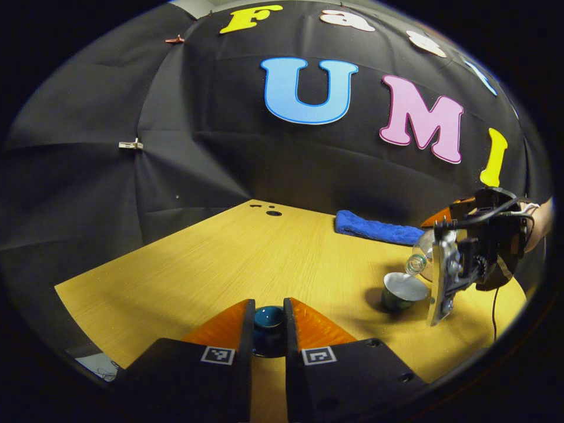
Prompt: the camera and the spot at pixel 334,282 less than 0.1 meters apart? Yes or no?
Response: No

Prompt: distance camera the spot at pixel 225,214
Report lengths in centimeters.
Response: About 56.1 centimeters

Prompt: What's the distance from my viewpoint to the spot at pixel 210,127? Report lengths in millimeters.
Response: About 630 millimeters

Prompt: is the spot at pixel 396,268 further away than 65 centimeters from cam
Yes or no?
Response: No

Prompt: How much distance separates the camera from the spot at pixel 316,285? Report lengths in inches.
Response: About 10.6 inches

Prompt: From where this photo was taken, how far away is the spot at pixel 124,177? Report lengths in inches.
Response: About 18.4 inches

